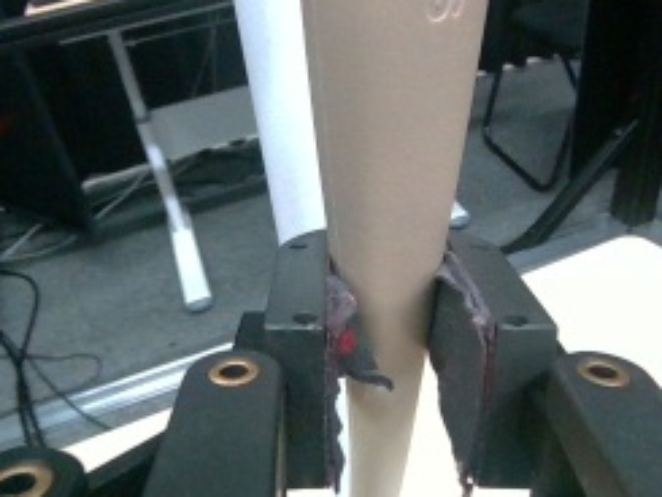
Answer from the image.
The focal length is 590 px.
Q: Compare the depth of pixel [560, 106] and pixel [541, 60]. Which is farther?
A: Comparing pixel [560, 106] with pixel [541, 60], the object at greater depth is pixel [541, 60].
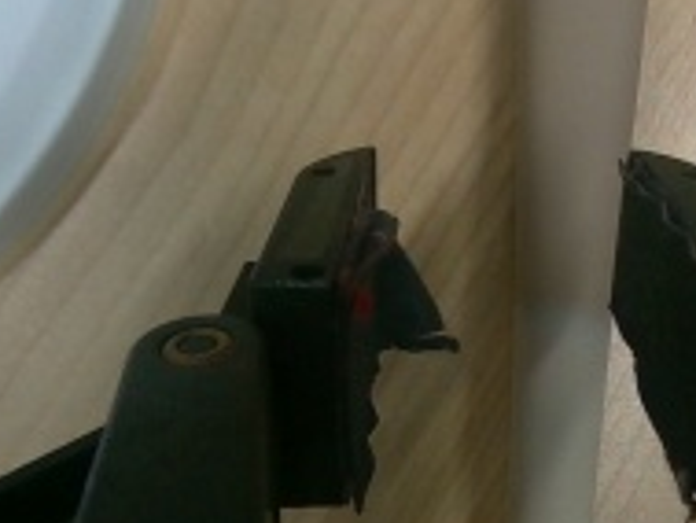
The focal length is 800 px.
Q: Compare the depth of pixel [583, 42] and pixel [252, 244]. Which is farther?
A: Comparing pixel [583, 42] with pixel [252, 244], the object at greater depth is pixel [252, 244].
